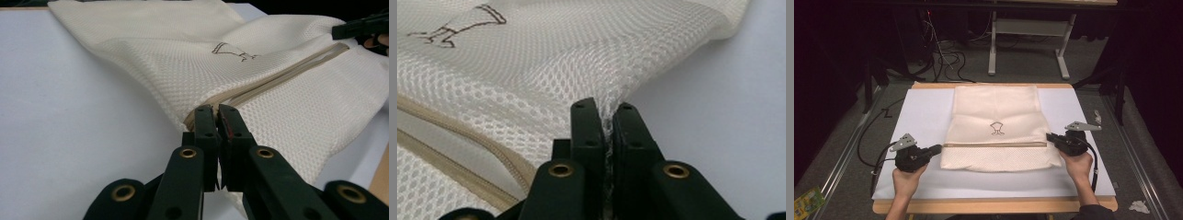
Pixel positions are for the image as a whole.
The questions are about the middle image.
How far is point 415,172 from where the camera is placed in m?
0.135

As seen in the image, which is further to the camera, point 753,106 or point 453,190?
point 753,106

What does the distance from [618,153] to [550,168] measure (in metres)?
0.022

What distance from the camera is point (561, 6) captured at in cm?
25.4

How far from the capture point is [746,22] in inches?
10.35

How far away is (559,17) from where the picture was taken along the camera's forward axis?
246 mm

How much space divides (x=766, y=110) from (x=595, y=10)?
144 mm

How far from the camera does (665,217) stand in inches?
2.50

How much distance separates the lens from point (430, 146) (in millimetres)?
146

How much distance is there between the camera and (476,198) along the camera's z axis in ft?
0.402

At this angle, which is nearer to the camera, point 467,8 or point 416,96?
point 416,96

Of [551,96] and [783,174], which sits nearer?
[551,96]

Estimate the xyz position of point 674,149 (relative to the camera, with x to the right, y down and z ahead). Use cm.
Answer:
(5.4, 2.6, 19.8)

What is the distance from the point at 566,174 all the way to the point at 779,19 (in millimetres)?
271

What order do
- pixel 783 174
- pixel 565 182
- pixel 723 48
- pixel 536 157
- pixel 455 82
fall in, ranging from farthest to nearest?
pixel 723 48 → pixel 783 174 → pixel 455 82 → pixel 536 157 → pixel 565 182

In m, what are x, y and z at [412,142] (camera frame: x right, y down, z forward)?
(-0.092, 0.017, 0.148)

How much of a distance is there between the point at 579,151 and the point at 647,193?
2.0 centimetres

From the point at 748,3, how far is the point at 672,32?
135mm

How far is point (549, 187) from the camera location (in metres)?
0.064

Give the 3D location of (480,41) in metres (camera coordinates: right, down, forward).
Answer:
(-0.090, -0.056, 0.237)

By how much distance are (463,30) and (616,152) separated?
0.708 feet

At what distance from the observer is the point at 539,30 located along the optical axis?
241mm

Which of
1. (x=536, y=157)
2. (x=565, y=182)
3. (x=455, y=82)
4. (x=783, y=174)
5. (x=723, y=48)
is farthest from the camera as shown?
(x=723, y=48)
